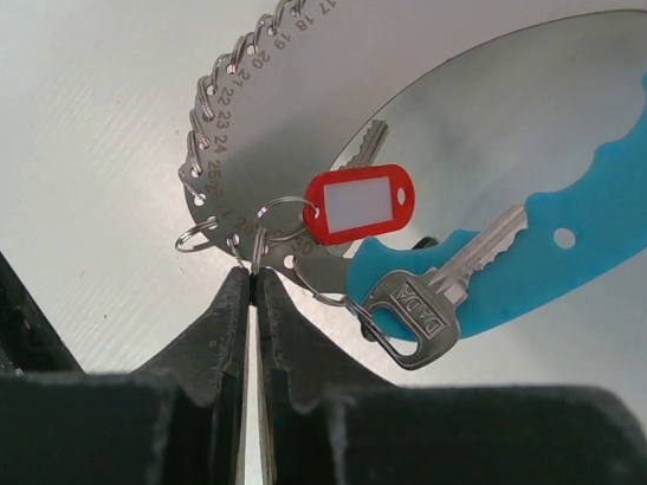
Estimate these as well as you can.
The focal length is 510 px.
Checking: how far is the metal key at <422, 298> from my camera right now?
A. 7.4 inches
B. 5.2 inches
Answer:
B
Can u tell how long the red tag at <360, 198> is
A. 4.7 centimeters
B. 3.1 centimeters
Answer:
B
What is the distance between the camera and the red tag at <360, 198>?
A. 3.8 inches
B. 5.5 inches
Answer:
B
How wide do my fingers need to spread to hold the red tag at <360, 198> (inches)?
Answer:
0.7 inches
